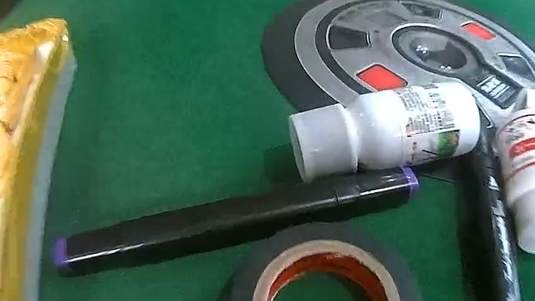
Operator: Planning a pinch grasp: is the white bottle near (417, 123) narrower than the 20 mm finger gap?
Robot: no
Operator: How wide is the black marker near (219, 224) where the fingers would close on it, in mm?
Robot: 17 mm
